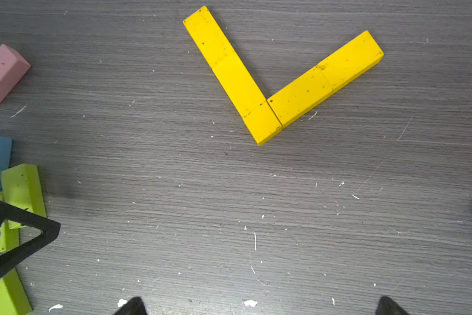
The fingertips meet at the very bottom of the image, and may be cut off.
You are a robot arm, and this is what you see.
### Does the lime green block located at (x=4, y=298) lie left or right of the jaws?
left

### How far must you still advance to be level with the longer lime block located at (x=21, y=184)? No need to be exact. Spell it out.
sixteen centimetres

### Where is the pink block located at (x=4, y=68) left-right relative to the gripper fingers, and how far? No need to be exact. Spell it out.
thirty centimetres to the left

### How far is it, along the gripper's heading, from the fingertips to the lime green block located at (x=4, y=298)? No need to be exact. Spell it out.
ten centimetres

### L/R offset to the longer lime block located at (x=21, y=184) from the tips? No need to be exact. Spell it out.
twenty-seven centimetres to the left

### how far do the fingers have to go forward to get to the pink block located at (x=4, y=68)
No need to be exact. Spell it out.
twenty-two centimetres

